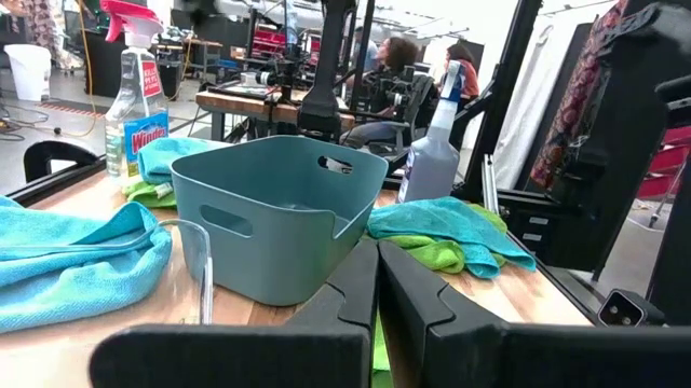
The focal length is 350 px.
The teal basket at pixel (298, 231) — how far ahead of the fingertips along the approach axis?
0.204 meters.

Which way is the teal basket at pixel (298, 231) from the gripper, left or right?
That's left.

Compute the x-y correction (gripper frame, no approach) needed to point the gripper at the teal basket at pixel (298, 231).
Go 0.058 meters to the left and 0.088 meters down.

